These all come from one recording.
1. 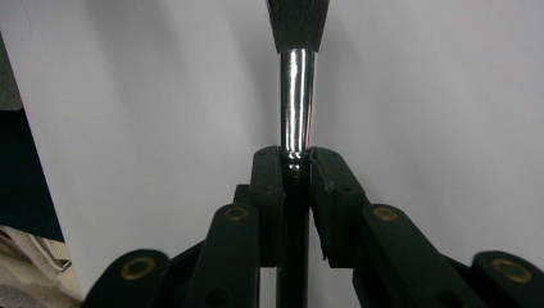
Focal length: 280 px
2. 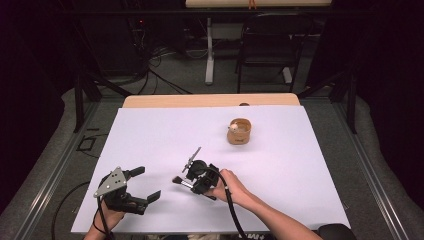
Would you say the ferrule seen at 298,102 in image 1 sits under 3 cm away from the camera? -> no
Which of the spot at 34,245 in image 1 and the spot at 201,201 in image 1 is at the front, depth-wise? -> the spot at 201,201 in image 1
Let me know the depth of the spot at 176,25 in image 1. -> 15.0 cm
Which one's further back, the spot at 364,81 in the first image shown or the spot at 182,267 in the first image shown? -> the spot at 364,81 in the first image shown
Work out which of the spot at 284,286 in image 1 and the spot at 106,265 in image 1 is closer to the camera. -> the spot at 284,286 in image 1
